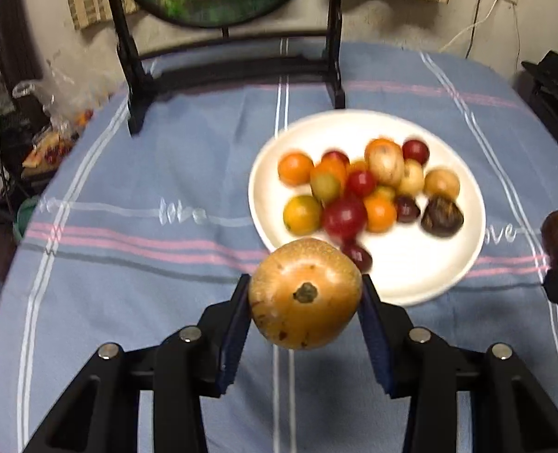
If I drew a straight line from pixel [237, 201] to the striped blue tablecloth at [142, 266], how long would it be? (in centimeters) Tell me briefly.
approx 12.8 cm
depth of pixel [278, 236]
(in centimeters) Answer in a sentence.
That's 27.0 cm.
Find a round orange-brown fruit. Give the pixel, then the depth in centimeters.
[304, 292], 10.2 cm
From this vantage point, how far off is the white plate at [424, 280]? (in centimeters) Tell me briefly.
Maybe 23.6 cm.
